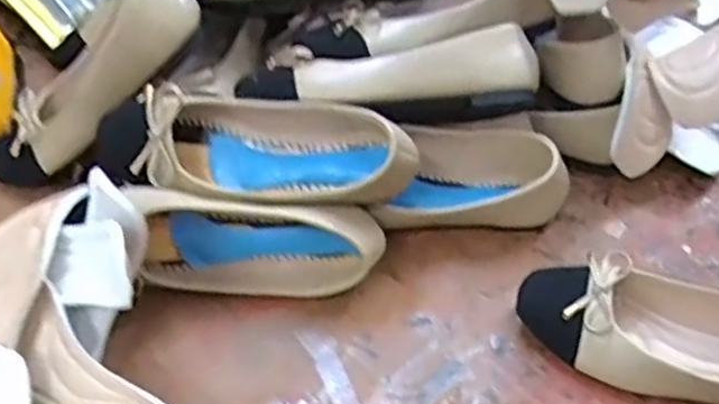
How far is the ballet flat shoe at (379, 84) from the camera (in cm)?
57.6
